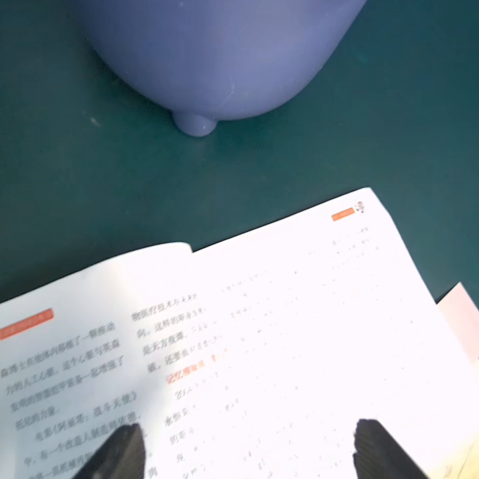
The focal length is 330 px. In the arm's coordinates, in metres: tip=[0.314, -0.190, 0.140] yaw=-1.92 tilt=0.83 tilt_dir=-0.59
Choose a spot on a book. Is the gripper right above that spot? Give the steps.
Book: pixel (241, 345)
Going straight down, the gripper lands at: (209, 379)
Offset right in the picture ≈ 0.022 m
Offset up in the picture ≈ 0.015 m
Picture right, in the arm's axes = (cos(yaw), sin(yaw)) = (cos(-1.92), sin(-1.92)) = (-0.342, -0.940)
Picture up, in the arm's axes = (-sin(yaw), cos(yaw)) = (0.940, -0.342)
Move = offset right * picture right + offset up * picture up = 0.022 * (-0.342, -0.940) + 0.015 * (0.940, -0.342) = (0.007, -0.026) m
New position = tip + move = (0.314, -0.190) + (0.007, -0.026) = (0.321, -0.216) m
Length of the move = sqrt(0.007^2 + (-0.026)^2) = 0.027 m
Lined up (within 0.02 m)? 0.027 >= 0.02, so no
